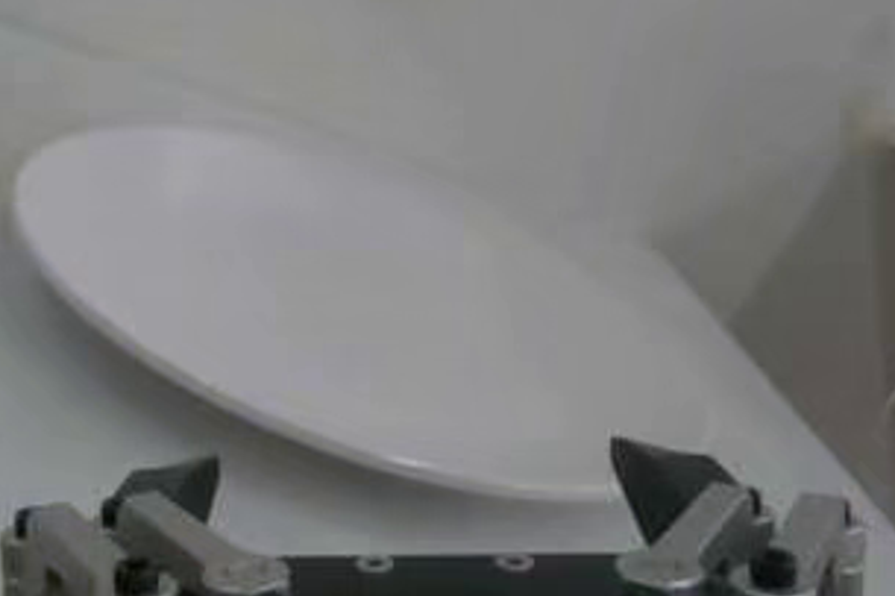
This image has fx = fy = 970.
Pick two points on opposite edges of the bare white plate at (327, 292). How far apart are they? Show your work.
Actual size: about 29.0 cm
Edges: (16, 194), (706, 424)
Size in pixels = sqrt((706 - 16)^2 + (424 - 194)^2) = 727 px
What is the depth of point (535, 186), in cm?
78.5
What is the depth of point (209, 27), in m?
0.740
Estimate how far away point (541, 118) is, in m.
0.771
